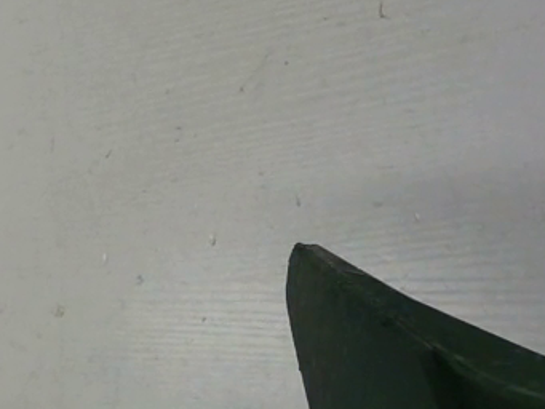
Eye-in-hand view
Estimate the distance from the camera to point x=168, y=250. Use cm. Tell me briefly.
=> Approximately 30.1 cm.
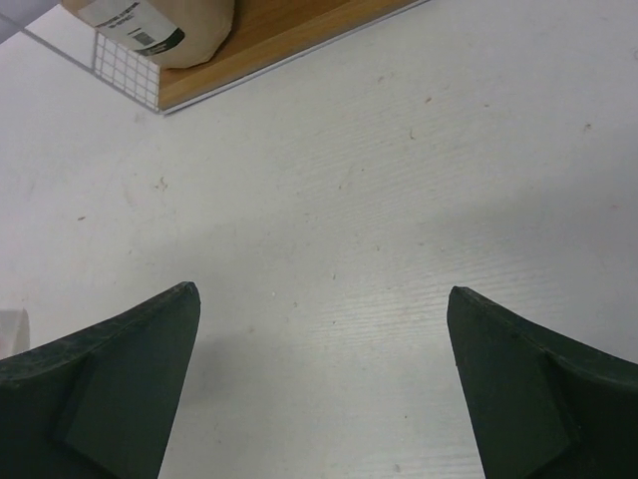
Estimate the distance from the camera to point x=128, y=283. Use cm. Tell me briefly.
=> Approximately 42.7 cm.
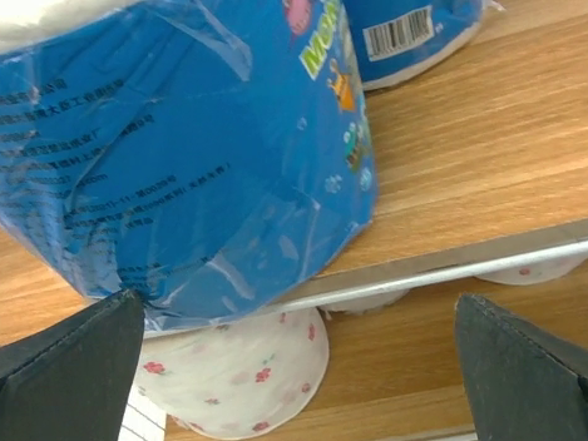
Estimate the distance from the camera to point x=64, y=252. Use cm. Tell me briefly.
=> Approximately 13.3 cm.
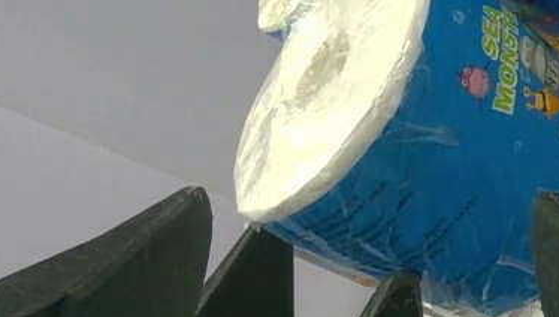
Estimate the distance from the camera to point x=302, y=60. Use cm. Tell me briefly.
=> Approximately 22.4 cm.
